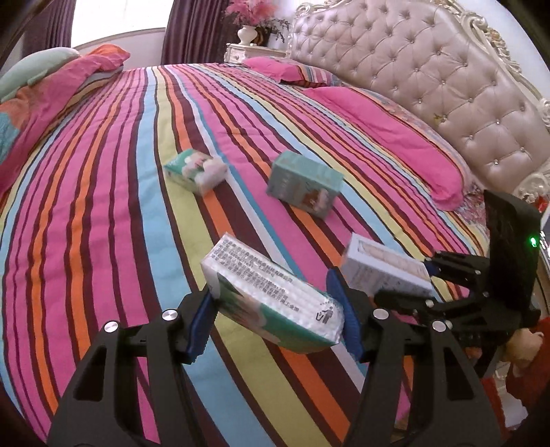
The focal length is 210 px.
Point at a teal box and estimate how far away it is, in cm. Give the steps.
Position in the image: (304, 184)
Edge pixels: (271, 169), (335, 197)
Span in the image = √((335 - 271)² + (197 - 169)²) = 70 px
Real span ≈ 8.2 cm
Distance = focal length × real span / span in the image = 210 × 8.2 / 70 = 24.6 cm
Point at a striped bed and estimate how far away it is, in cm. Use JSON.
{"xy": [120, 193], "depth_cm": 21.2}
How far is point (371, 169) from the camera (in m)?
0.41
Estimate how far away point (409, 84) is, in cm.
65.1
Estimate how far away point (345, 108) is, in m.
0.66
